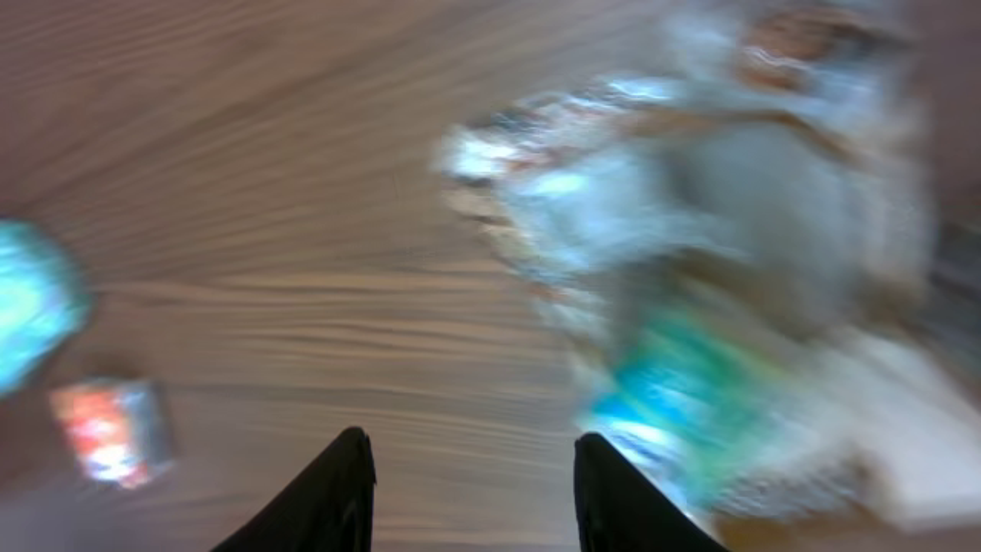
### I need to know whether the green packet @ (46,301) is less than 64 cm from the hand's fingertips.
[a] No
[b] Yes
b

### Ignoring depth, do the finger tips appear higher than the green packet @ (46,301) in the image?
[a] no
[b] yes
a

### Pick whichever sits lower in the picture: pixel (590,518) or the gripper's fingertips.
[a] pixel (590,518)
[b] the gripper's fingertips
a

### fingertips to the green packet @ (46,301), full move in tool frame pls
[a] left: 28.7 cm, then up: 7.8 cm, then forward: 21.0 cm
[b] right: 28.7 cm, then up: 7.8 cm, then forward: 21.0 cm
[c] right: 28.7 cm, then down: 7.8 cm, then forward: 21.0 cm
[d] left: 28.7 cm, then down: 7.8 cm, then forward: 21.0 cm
d

